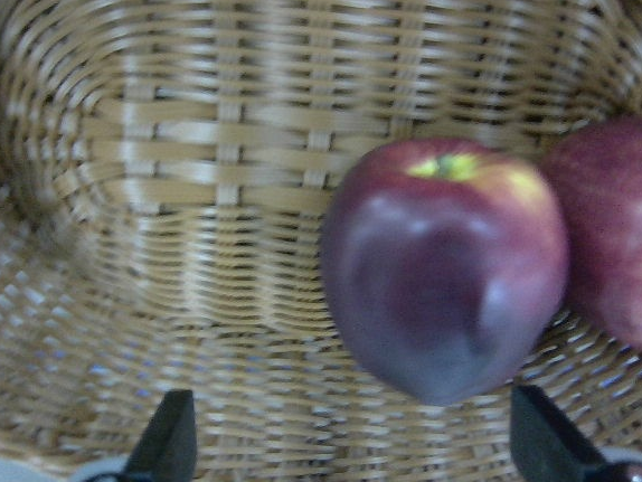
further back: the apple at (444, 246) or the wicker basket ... wicker basket
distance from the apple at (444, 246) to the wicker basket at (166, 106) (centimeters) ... 11.6
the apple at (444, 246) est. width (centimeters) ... 7.8
